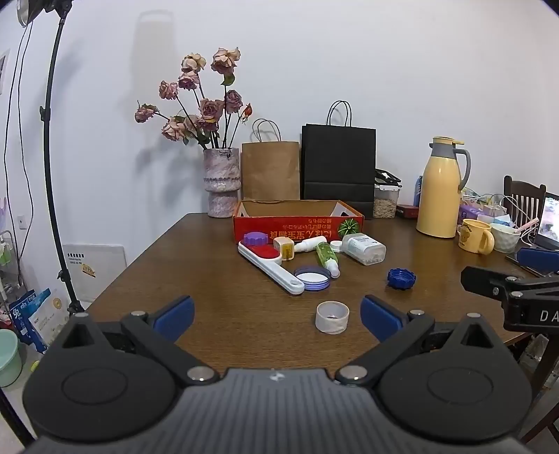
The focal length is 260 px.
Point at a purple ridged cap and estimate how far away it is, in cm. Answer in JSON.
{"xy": [255, 238], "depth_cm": 54.2}
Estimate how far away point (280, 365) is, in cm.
26.5
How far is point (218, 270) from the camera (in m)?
0.494
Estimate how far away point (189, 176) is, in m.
0.943
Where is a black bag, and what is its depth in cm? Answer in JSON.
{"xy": [338, 156], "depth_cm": 83.3}
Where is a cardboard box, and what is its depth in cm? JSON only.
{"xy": [296, 219], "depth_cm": 61.9}
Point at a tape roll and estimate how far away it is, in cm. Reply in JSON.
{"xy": [332, 309], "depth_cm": 34.5}
